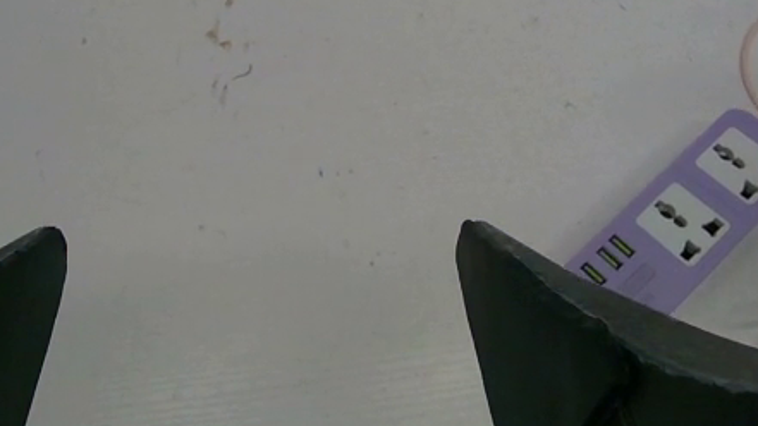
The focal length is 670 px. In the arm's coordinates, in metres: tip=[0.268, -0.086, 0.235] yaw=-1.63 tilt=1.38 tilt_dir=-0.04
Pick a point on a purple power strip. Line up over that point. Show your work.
Purple power strip: pixel (676, 231)
Spot straight below the gripper: (328, 397)
Offset right in the image ≈ 0.192 m
Offset up in the image ≈ 0.078 m
Image right, in the arm's axes = (cos(yaw), sin(yaw)) = (cos(-1.63), sin(-1.63)) = (-0.059, -0.998)
Image up, in the arm's axes = (-sin(yaw), cos(yaw)) = (0.998, -0.059)
Move = offset right * image right + offset up * image up = 0.192 * (-0.059, -0.998) + 0.078 * (0.998, -0.059) = (0.067, -0.196) m
Goal = tip + move = (0.268, -0.086) + (0.067, -0.196) = (0.335, -0.282) m
Distance to move = sqrt(0.067^2 + (-0.196)^2) = 0.207 m
Already lined up (within 0.02 m)? 0.207 >= 0.02, so no
